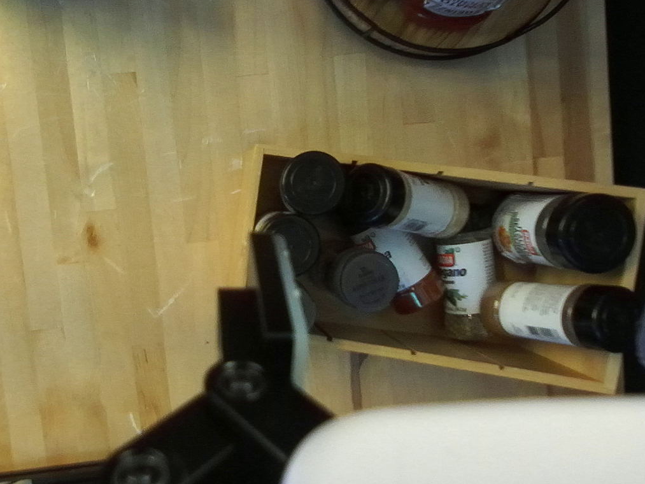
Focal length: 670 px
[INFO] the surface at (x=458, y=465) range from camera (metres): 0.086
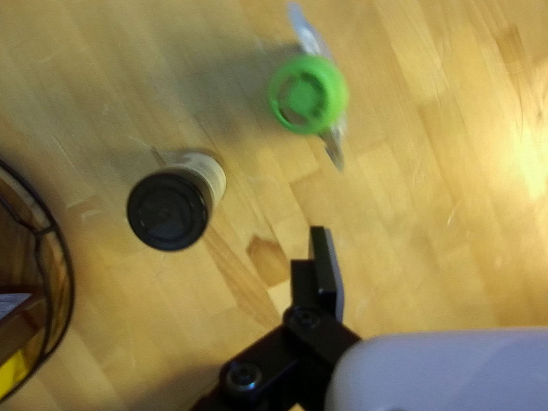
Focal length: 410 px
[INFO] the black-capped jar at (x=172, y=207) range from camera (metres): 0.220
